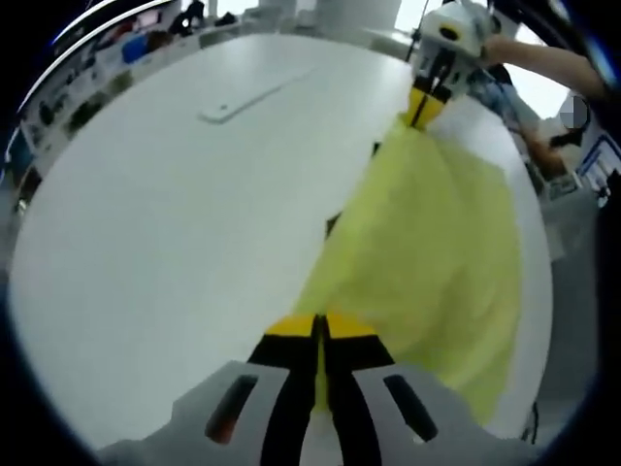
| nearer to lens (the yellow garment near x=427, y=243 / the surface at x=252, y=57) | the yellow garment near x=427, y=243 |
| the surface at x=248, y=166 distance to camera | 19 centimeters |
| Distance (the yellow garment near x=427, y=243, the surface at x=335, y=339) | 12 centimeters |
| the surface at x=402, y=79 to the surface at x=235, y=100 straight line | 42 centimeters |
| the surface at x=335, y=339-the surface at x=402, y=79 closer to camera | the surface at x=335, y=339 |
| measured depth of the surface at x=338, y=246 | 15 centimeters |
